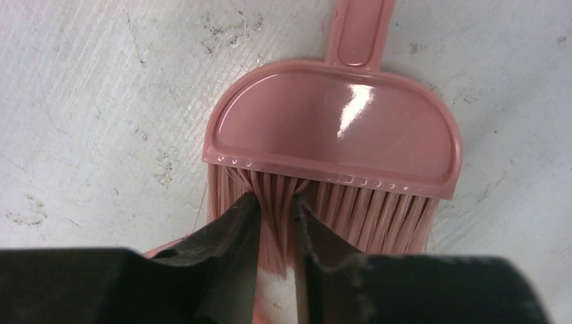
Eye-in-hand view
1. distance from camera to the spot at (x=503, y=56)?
125 millimeters
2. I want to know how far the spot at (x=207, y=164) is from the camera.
149 millimeters
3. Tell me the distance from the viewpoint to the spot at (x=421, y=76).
130 millimeters
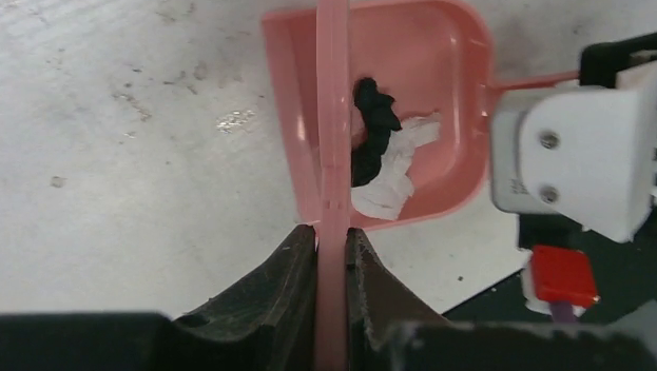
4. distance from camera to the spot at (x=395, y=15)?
264 millimeters
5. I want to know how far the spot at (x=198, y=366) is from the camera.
46 millimeters
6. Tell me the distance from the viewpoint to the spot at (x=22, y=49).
225 millimeters
